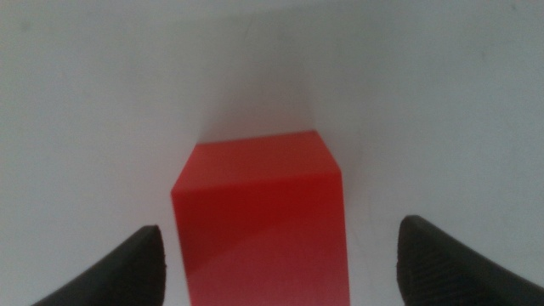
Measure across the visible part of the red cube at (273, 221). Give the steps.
Actual size ~ 4.9 cm
Endpoints: (177, 227), (343, 217)
Size in the image = sqrt((343 - 177)**2 + (227 - 217)**2) = 166 px
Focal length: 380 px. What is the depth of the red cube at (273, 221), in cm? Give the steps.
Depth = focal length * actual size / size in the image = 380 * 4.9 / 166 = 11.2 cm
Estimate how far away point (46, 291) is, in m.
0.175
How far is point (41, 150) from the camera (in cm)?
16.0
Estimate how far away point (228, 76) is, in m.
0.157
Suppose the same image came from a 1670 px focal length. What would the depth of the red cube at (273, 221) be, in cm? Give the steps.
Depth = focal length * actual size / size in the image = 1670 * 4.9 / 166 = 49.3 cm
